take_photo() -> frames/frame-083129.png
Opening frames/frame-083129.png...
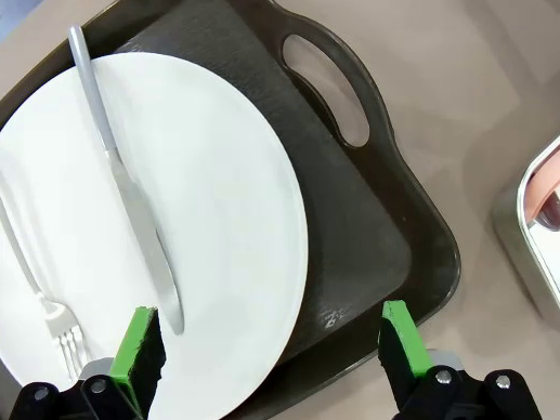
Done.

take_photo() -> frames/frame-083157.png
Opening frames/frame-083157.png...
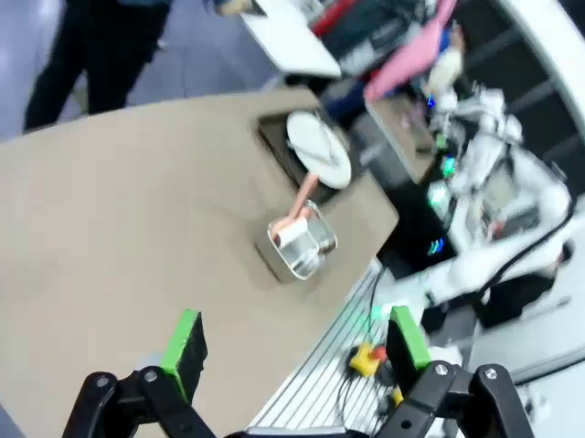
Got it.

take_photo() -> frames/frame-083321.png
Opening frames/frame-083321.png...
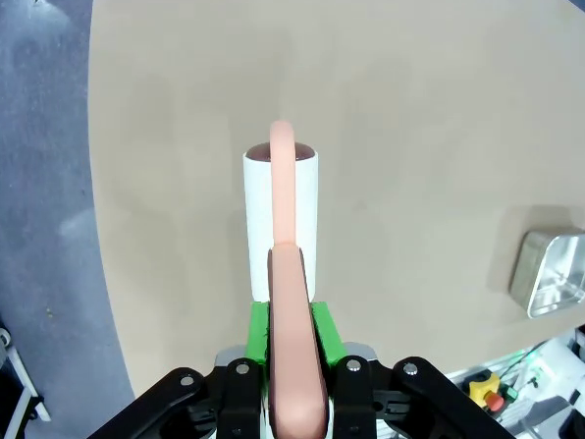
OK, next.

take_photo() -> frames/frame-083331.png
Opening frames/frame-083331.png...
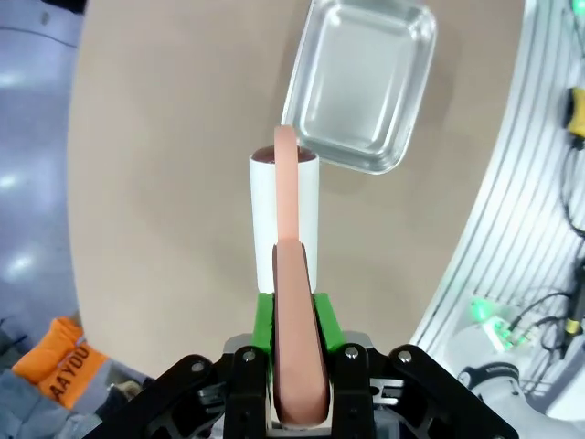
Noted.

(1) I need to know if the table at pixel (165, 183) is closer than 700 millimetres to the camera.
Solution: Yes.
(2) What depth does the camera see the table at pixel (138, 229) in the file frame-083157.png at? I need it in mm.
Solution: 499
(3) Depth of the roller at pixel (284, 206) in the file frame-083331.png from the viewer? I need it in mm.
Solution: 174
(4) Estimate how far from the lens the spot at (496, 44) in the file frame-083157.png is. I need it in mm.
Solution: 3351
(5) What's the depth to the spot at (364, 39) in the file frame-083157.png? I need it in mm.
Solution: 1692
